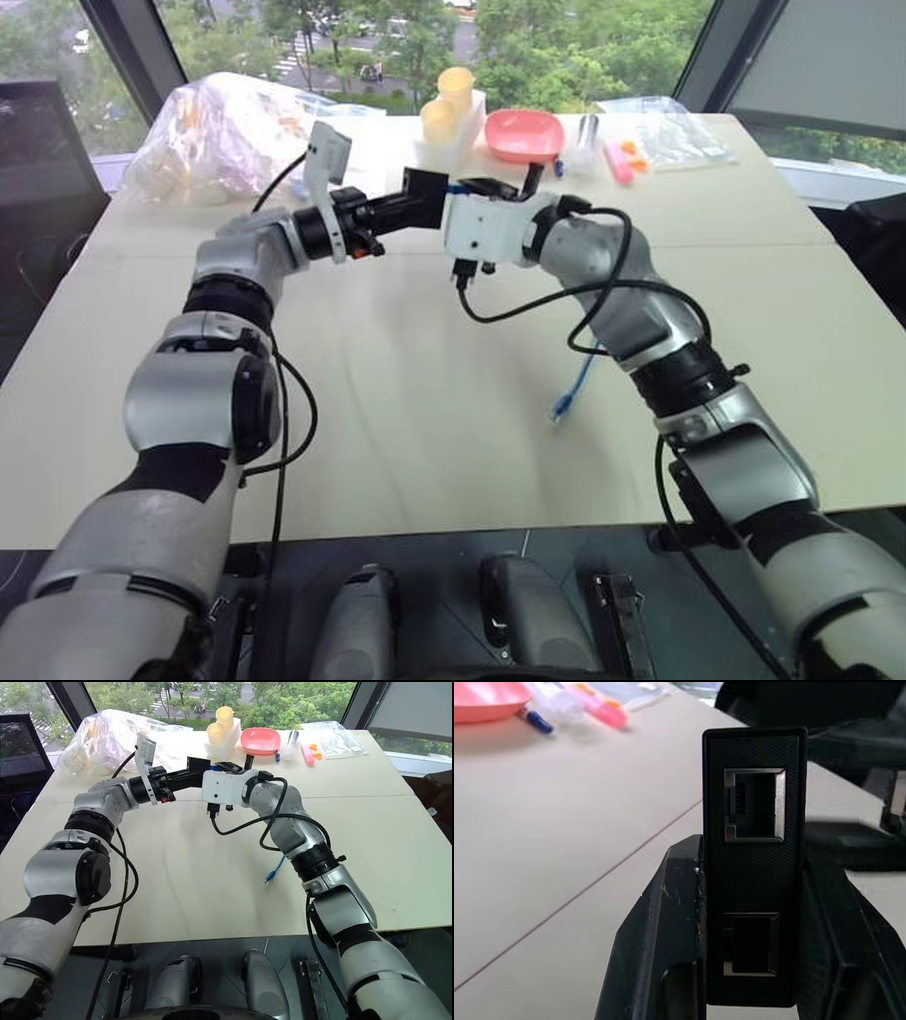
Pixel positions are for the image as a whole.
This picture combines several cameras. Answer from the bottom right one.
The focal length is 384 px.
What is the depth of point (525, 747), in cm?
40.1
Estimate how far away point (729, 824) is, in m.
0.080
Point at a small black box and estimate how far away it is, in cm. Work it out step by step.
Pixel: (754, 751)
Edge pixels: (754, 729), (754, 1005)
Size in the image = 1005 - 729 = 276 px
True size: about 6.0 cm
Depth = focal length * true size / size in the image = 384 * 6.0 / 276 = 8.3 cm
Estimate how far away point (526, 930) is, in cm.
22.7
